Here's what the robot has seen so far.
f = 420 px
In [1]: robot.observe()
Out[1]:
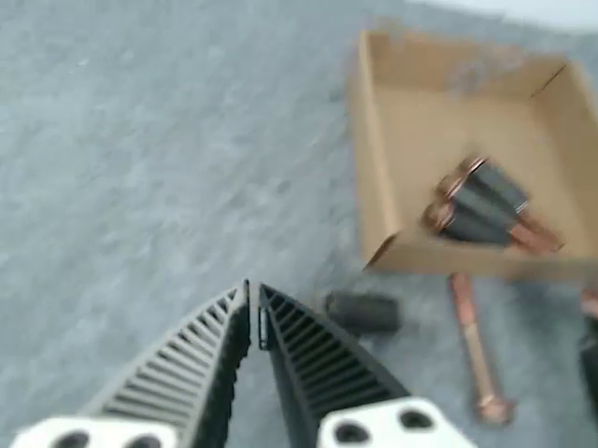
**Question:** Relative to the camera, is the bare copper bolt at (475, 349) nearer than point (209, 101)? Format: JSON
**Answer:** {"answer": true}

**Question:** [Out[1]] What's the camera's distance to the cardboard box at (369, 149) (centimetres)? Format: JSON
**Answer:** {"answer_cm": 19.9}

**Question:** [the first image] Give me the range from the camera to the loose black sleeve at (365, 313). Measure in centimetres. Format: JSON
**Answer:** {"answer_cm": 17.3}

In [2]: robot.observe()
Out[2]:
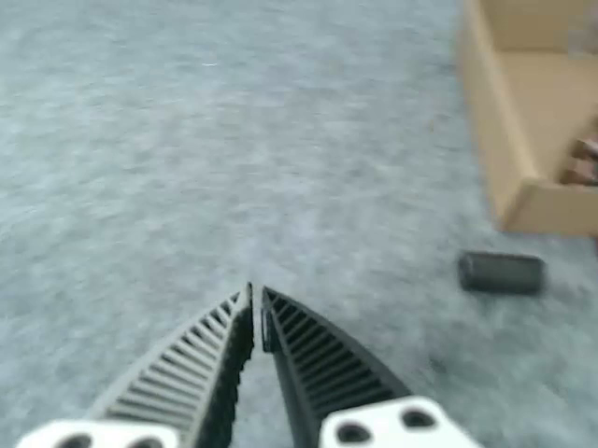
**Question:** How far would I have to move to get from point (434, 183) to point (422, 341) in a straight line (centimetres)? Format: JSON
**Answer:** {"answer_cm": 7.9}

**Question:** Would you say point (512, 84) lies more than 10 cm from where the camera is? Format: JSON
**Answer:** {"answer": true}

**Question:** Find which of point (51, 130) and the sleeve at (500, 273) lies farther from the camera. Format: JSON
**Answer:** {"answer": "point (51, 130)"}

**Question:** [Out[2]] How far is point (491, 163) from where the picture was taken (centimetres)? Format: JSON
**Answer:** {"answer_cm": 20.5}

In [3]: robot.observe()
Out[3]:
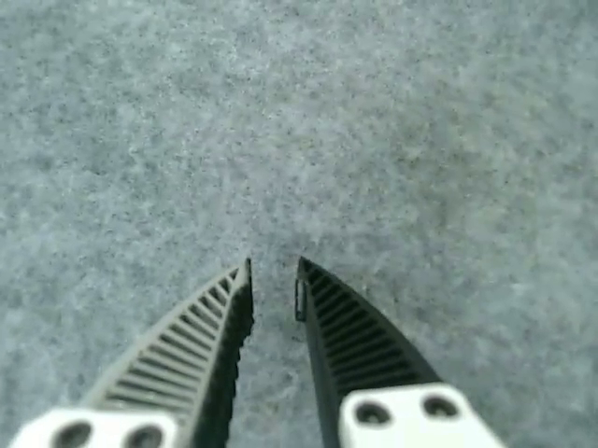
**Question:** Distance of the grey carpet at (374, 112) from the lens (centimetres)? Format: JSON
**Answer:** {"answer_cm": 14.8}

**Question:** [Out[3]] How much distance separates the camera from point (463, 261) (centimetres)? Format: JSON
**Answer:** {"answer_cm": 14.7}

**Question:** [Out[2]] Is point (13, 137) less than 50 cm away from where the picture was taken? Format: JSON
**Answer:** {"answer": true}

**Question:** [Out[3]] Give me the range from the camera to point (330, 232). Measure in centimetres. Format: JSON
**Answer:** {"answer_cm": 14.5}

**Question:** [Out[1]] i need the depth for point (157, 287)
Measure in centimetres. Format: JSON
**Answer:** {"answer_cm": 18.3}

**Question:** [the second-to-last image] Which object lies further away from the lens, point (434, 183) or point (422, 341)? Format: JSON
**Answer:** {"answer": "point (434, 183)"}

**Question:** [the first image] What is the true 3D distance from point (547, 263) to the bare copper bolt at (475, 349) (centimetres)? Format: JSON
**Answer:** {"answer_cm": 5.0}

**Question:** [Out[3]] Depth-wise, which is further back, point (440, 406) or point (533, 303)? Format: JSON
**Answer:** {"answer": "point (533, 303)"}

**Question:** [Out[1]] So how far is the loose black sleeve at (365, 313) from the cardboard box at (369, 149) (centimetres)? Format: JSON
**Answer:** {"answer_cm": 7.7}

